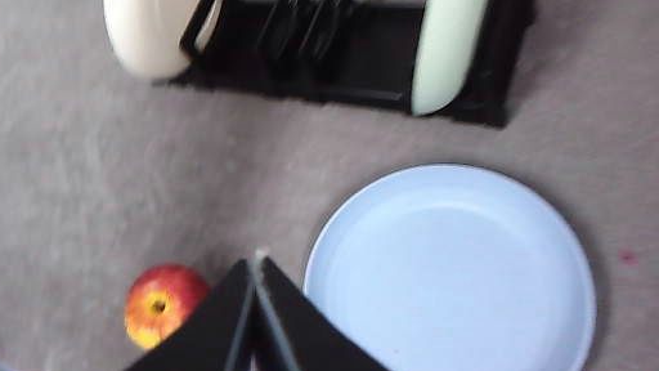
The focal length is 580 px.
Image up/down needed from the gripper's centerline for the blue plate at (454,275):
down
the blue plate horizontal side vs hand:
right
